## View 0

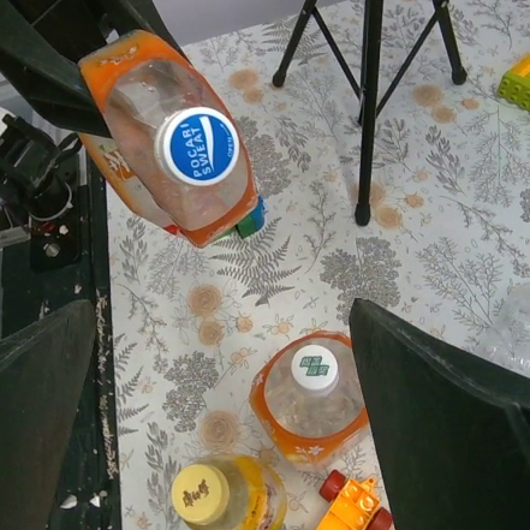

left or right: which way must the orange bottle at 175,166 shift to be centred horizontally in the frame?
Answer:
Right.
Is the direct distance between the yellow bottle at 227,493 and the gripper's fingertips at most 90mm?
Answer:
No.
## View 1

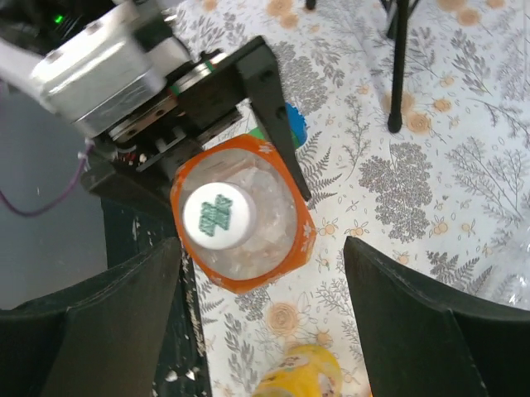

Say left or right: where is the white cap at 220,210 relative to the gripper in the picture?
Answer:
Left.
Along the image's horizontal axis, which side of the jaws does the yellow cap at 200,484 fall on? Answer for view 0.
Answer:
Left.
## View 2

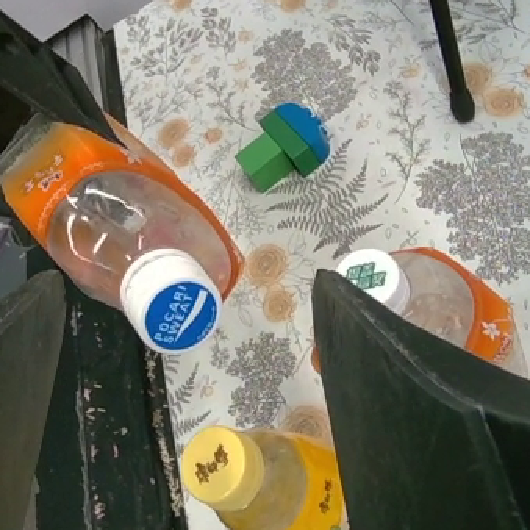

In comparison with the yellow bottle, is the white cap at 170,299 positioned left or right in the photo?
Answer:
Left.
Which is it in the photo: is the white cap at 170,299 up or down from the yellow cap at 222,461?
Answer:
Up.
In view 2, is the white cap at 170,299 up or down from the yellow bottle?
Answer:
Up.
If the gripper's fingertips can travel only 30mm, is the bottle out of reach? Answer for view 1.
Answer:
No.
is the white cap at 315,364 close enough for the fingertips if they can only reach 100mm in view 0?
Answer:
No.
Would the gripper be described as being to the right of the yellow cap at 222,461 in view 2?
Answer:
No.
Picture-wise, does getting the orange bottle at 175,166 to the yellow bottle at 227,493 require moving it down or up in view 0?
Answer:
Down.
